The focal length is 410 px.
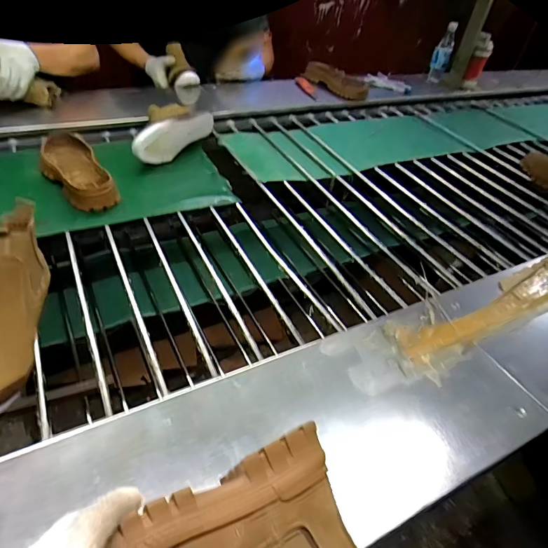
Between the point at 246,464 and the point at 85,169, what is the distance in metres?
0.784

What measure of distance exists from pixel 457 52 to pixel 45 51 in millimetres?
1362

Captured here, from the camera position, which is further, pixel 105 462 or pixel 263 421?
pixel 263 421

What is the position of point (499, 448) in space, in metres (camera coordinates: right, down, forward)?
(0.272, 0.210, 0.490)

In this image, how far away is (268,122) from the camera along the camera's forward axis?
1232mm

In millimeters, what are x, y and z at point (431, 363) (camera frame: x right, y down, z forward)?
(221, 126, 572)

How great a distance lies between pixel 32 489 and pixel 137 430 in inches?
4.24

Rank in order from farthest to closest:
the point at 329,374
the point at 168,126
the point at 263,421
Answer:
the point at 168,126 > the point at 329,374 > the point at 263,421

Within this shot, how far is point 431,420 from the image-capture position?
1.668 feet

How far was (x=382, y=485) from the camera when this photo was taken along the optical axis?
1.482 feet

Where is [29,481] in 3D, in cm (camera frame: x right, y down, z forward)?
(-24.7, 20.9, 41.0)

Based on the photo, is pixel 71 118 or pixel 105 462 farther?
pixel 71 118

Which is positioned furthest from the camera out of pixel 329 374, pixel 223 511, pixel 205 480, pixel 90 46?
pixel 90 46

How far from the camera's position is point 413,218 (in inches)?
36.23

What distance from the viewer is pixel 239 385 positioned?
519mm

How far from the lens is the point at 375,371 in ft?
1.837

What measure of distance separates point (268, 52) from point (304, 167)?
0.658m

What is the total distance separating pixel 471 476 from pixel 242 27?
1487mm

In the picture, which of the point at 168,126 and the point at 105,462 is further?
the point at 168,126

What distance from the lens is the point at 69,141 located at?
0.961 metres

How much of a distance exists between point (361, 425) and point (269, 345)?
1.709 ft

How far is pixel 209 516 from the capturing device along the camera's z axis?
1.031 feet

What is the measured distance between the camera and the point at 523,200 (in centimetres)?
103.9
